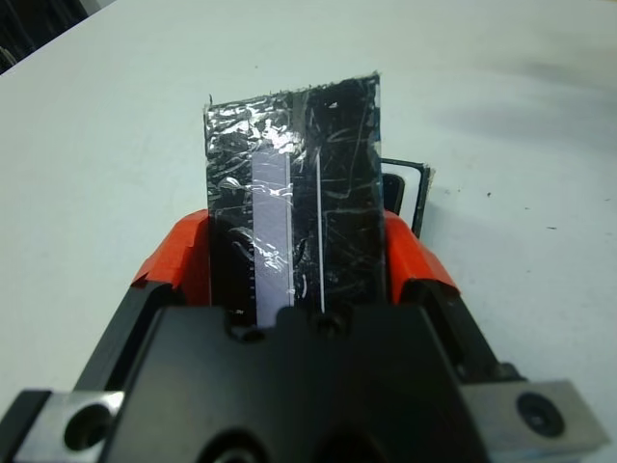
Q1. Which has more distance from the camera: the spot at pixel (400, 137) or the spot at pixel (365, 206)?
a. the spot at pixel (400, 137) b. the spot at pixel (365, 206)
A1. a.

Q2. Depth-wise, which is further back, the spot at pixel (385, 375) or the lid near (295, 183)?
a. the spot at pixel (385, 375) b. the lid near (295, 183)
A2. b.

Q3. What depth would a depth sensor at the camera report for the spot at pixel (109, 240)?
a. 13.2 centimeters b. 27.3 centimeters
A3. a.

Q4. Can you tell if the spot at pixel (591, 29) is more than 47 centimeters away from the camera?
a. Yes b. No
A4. b.

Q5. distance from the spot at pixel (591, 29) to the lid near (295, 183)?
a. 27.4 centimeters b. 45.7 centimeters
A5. a.

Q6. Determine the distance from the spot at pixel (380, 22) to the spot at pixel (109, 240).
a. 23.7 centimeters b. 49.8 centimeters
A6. a.

